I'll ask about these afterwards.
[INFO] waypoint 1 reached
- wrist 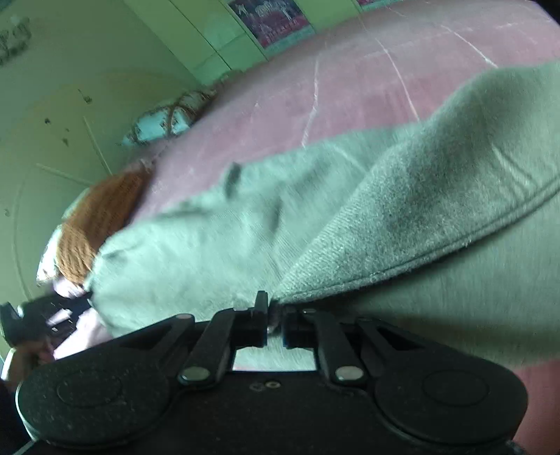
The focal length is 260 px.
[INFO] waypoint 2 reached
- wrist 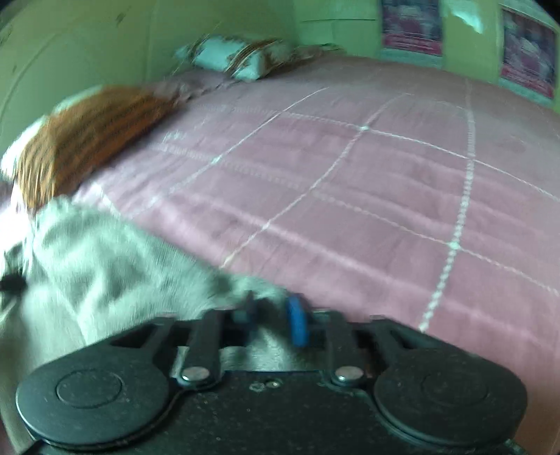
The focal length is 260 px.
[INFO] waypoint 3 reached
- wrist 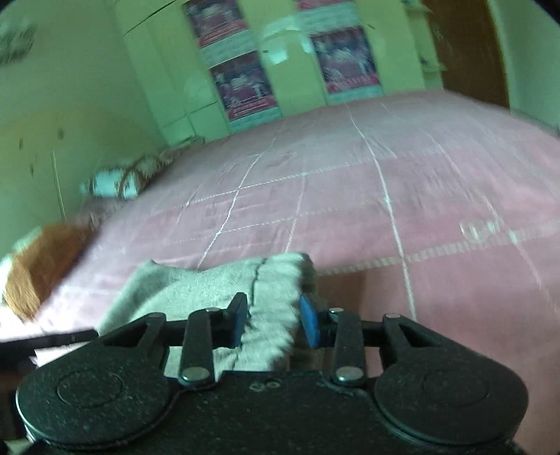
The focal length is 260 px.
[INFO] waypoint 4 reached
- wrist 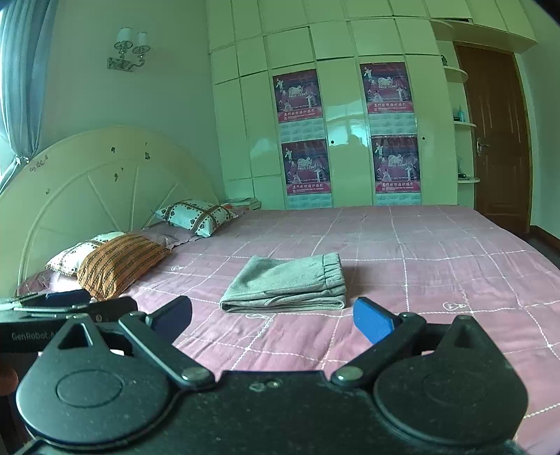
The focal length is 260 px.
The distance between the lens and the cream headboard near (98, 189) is 113.7 cm.
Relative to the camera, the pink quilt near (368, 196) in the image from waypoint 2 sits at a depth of 23.0 cm.
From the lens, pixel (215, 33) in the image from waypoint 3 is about 139.3 cm away.
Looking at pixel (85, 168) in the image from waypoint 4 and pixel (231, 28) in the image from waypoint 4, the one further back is pixel (231, 28) in the image from waypoint 4.
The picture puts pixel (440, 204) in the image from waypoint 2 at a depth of 20.8 cm.
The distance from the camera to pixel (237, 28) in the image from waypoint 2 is 101.6 cm.
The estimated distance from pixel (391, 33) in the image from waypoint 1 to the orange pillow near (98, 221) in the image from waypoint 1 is 95.4 cm.
